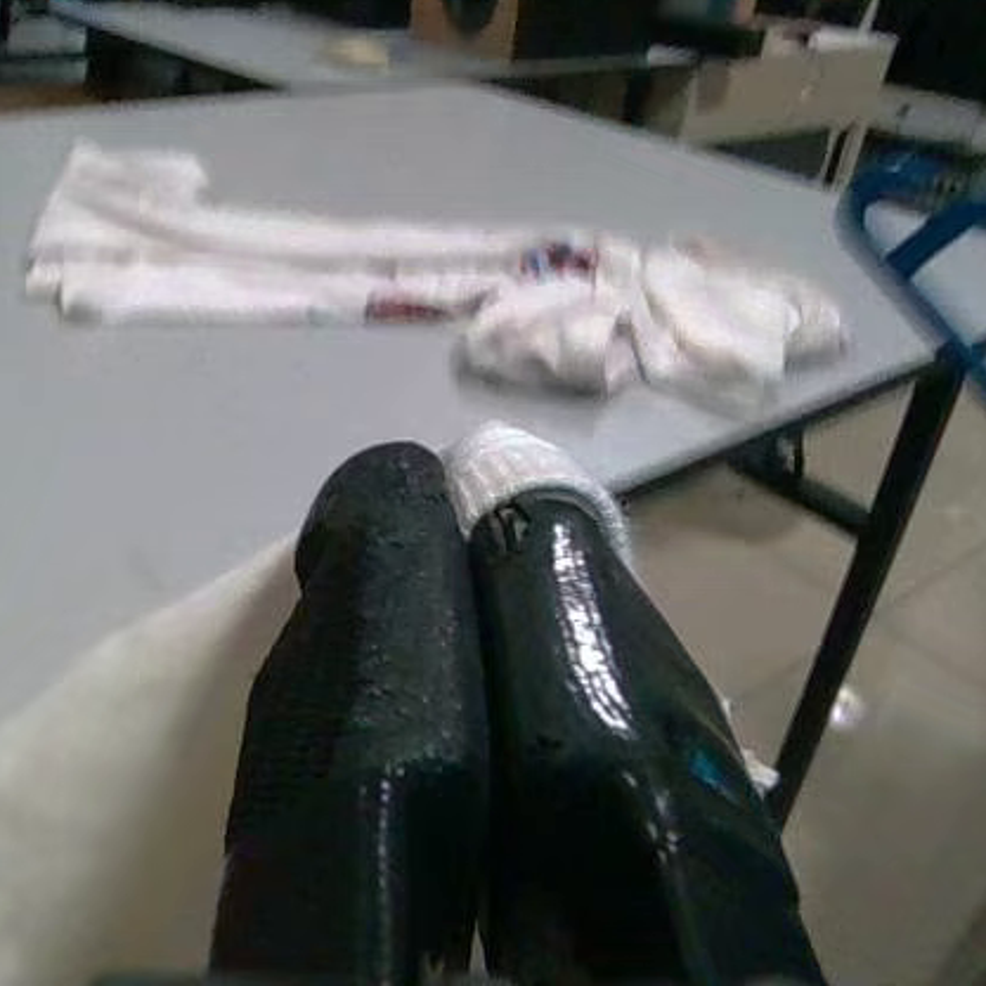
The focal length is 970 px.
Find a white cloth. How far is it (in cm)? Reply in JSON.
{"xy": [568, 306], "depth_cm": 46.6}
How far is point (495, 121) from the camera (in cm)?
92.6
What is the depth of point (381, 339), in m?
0.481
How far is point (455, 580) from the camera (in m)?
0.071
